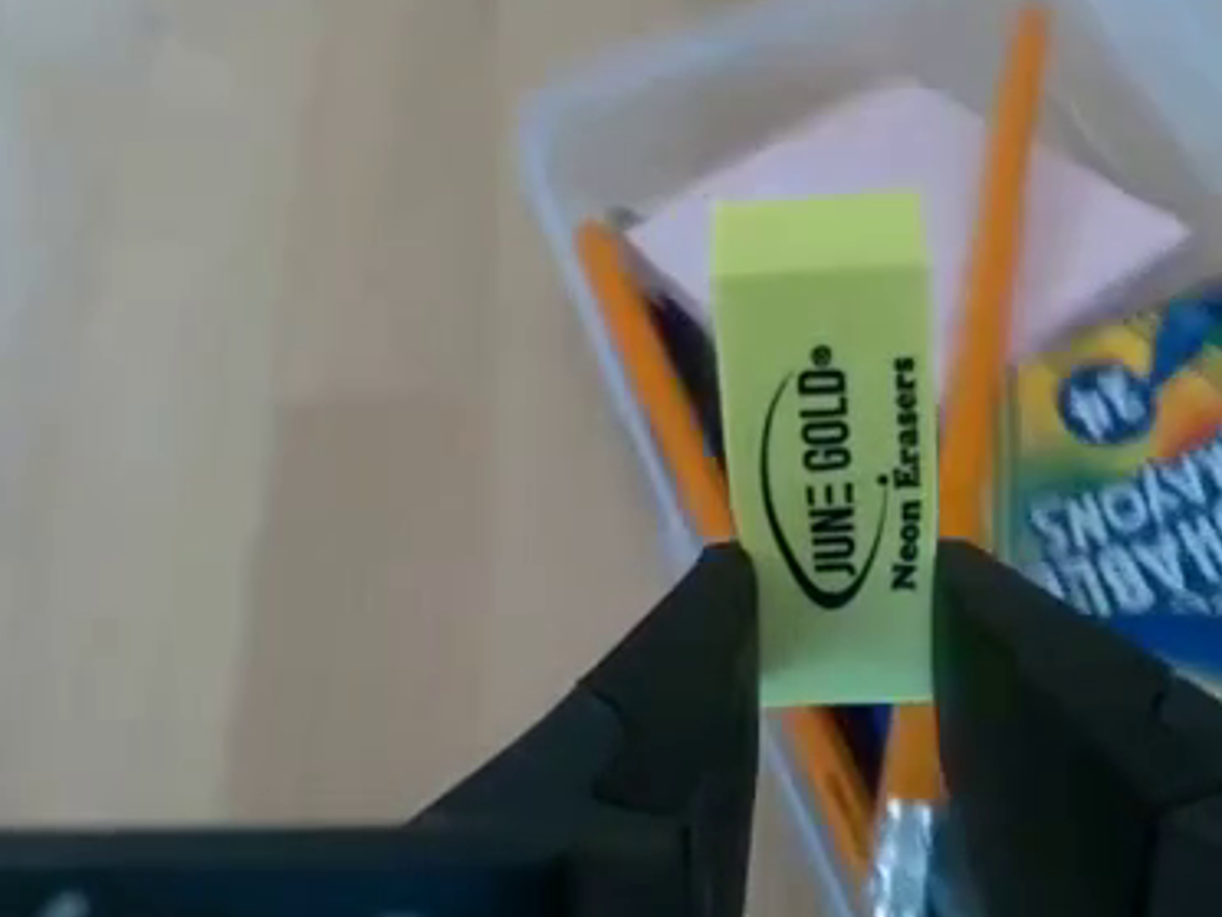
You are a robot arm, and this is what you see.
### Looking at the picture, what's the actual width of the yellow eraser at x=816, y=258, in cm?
It measures about 2.0 cm.

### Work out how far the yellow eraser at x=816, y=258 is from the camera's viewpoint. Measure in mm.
It's 97 mm away.

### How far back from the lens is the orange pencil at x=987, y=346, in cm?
18.2 cm from the camera.

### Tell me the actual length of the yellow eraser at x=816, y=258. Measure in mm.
It's 51 mm long.

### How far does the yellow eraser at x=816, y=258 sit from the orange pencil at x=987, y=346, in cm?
Approximately 9.2 cm.

